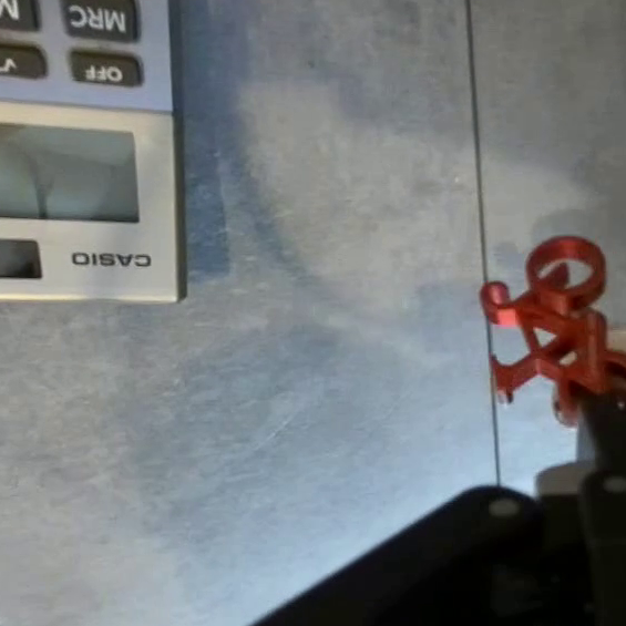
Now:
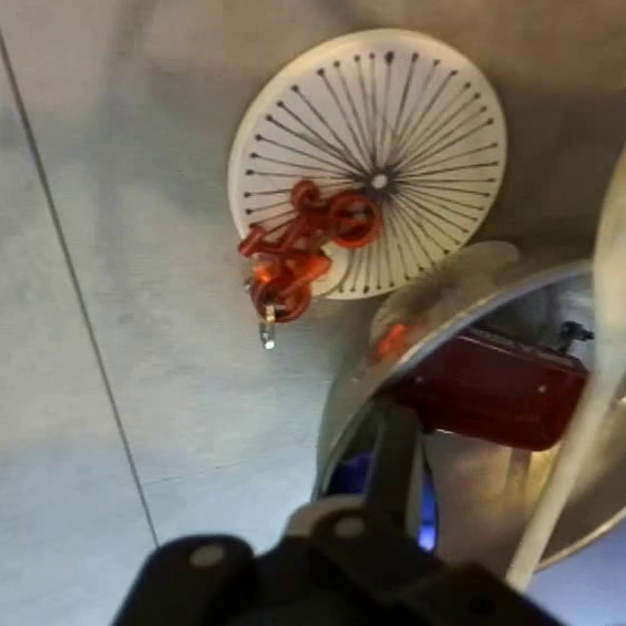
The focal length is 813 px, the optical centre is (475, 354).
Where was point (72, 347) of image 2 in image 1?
[475, 411]
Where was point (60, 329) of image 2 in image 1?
[470, 398]
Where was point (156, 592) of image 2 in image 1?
on the gripper
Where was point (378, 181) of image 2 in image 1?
out of view
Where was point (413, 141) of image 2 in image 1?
out of view
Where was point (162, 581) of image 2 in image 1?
on the gripper
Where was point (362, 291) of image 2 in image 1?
out of view
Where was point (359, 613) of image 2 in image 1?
on the gripper
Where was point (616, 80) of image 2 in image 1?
out of view
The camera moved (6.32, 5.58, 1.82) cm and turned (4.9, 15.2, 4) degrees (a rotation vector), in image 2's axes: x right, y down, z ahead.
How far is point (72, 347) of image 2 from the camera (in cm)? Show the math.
In image 1: (475, 411)
Lens distortion: small
Corrected for the turn = (475, 411) rotated by (-4.9, -15.2, -4) degrees = (260, 493)
Disparity in x = 260 - 72 = 188 px
Pixels from centre = 260 - 475 = -215 px
Depth = (focal length * move right - pixels from centre * move ahead) / disparity = (813 * 6.32 - (-215) * 1.82) / 188 = (5138.16 - (-391.3)) / 188 = 5529.46 / 188 = 29.4 cm
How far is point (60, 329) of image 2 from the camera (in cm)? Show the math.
In image 1: (470, 398)
Lens distortion: small
Corrected for the turn = (470, 398) rotated by (-4.9, -15.2, -4) degrees = (254, 480)
Disparity in x = 254 - 60 = 194 px
Pixels from centre = 254 - 475 = -221 px
Depth = (focal length * move right - pixels from centre * move ahead) / disparity = (813 * 6.32 - (-221) * 1.82) / 194 = (5138.16 - (-402.22)) / 194 = 5540.38 / 194 = 28.6 cm
